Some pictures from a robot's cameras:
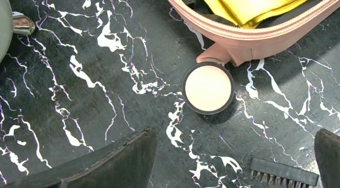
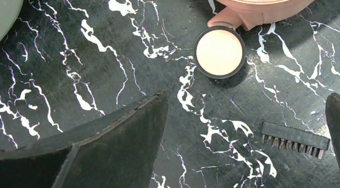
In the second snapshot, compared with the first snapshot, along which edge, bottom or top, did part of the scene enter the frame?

bottom

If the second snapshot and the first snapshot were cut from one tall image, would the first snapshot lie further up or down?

up

